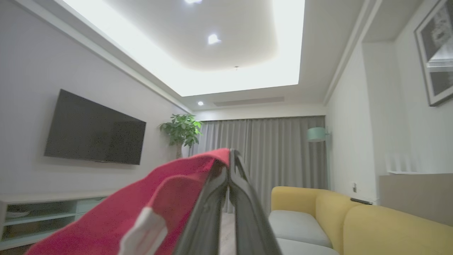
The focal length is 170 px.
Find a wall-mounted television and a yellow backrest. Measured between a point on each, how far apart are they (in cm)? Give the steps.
Wall-mounted television: pixel (96, 134), depth ≈ 210.9 cm
Yellow backrest: pixel (384, 231), depth ≈ 73.4 cm
Difference across the image ≈ 234.1 cm
Depth difference = 210.9 - 73.4 = 137.5 cm
Total distance = sqrt(difference across the image^2 + depth difference^2) = sqrt(234.1^2 + 137.5^2) = 271.5 cm
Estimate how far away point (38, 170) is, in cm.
164.3
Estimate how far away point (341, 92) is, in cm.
235.9
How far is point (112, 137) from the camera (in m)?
2.303
